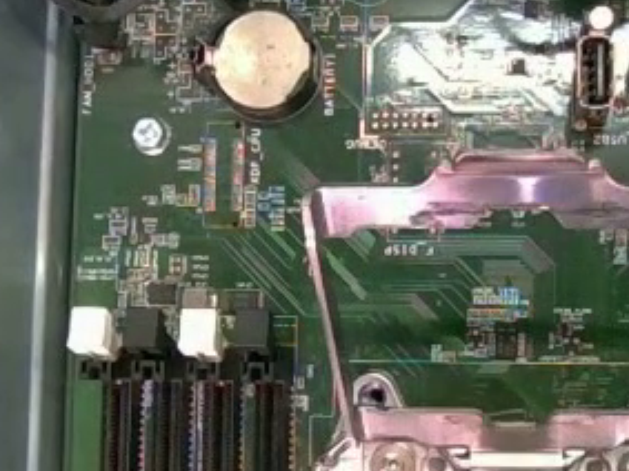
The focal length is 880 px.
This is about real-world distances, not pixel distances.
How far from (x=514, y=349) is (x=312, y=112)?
63mm

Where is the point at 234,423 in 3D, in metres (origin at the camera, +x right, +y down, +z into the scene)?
(-0.015, 0.037, 0.175)

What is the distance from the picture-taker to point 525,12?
6.94 inches

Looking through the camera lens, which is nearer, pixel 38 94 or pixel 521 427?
pixel 521 427

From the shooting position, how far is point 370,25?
183 mm

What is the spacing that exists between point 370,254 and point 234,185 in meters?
0.03

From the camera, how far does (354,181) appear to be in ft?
0.59

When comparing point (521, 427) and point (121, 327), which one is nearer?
point (521, 427)

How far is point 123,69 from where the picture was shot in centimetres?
19.3

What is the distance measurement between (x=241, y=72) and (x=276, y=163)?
0.02m

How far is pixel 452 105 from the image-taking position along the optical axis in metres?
0.18

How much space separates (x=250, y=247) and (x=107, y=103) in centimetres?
4.3

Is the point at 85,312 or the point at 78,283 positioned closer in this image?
the point at 85,312

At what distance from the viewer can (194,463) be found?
176 mm

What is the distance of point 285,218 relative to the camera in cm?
18.2

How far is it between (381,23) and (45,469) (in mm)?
111

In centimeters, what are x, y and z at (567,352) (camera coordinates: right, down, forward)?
(4.9, 2.3, 16.6)

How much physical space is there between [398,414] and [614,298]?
1.87 inches

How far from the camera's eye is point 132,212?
189 millimetres

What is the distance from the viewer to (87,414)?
0.18 metres

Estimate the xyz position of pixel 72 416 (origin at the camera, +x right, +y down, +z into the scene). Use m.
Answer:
(-0.047, 0.036, 0.183)
